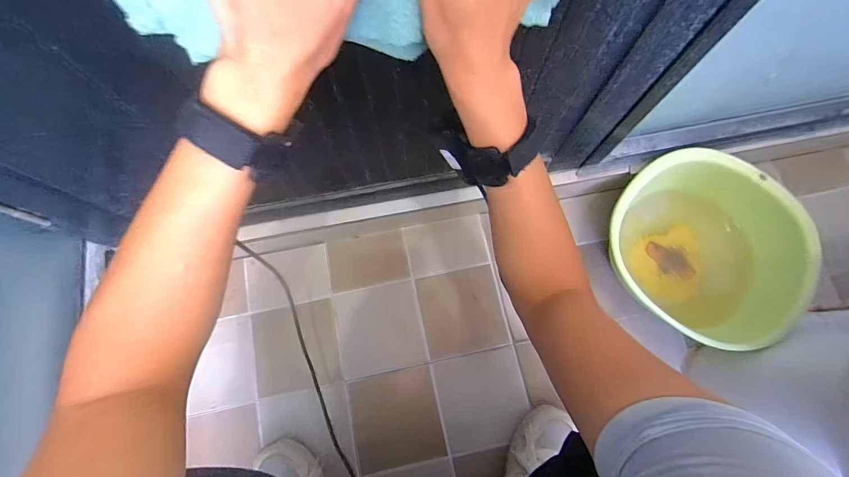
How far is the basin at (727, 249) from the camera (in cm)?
60.9
